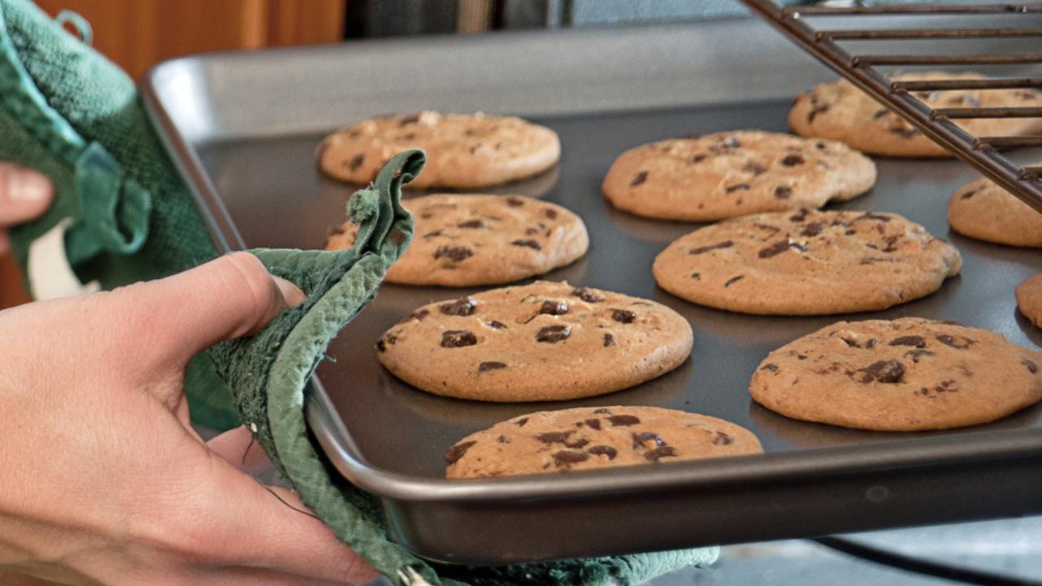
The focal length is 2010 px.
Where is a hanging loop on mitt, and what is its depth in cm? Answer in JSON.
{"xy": [107, 208], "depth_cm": 87.0}
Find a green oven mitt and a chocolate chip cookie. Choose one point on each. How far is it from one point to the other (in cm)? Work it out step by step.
Green oven mitt: pixel (295, 363), depth: about 59.2 cm
Chocolate chip cookie: pixel (595, 441), depth: about 61.9 cm
Gap in the image plane: about 9.3 cm
Depth gap = 61.9 - 59.2 = 2.7 cm
Straight-line distance = sqrt(gap in the image plane^2 + depth gap^2) = sqrt(9.3^2 + 2.7^2) = 9.7 cm
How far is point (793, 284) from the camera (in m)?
0.752
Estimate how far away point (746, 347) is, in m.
0.725
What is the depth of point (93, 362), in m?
0.588
